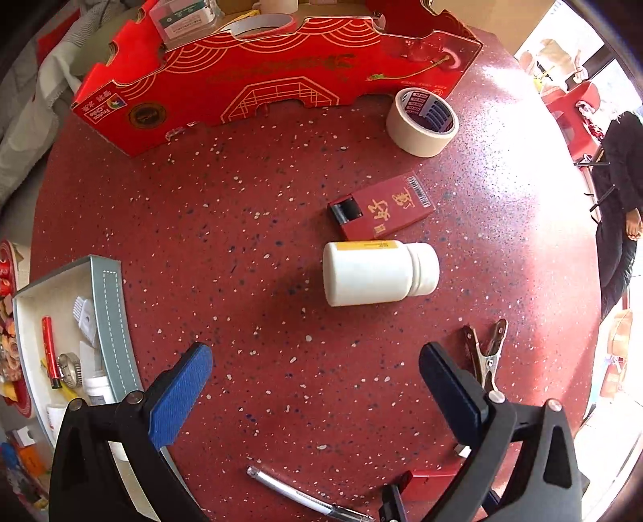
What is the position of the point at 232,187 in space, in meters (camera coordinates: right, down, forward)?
(-0.063, -0.066, 0.173)

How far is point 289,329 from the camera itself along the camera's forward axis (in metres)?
0.166

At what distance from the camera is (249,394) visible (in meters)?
0.162

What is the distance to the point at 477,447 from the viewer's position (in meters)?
0.044

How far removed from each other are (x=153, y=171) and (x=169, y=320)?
133 mm

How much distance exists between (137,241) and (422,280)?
0.220 meters

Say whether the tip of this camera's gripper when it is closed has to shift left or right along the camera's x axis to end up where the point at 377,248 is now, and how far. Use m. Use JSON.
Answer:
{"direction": "right", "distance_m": 0.035}

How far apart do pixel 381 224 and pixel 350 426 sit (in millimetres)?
151

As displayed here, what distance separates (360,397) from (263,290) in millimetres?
105

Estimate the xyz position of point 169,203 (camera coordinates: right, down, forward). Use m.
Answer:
(-0.120, -0.058, 0.172)

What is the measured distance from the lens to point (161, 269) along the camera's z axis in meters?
0.168

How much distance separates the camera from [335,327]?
16.6cm

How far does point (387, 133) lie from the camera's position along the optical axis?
6.98 inches

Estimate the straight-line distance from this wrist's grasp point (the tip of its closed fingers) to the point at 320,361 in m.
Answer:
0.044

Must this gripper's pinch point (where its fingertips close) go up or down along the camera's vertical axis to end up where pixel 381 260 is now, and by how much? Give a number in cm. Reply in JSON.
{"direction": "up", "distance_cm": 4.2}

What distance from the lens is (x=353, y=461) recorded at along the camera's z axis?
0.159 metres

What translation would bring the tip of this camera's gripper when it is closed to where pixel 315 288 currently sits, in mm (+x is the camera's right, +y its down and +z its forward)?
(0, -25, 38)

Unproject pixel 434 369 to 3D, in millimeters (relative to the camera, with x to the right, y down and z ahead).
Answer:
(50, 40, 90)

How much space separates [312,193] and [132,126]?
0.162 meters

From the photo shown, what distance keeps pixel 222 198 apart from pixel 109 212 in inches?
5.04

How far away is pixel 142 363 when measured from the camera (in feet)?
0.527

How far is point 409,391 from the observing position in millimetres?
164
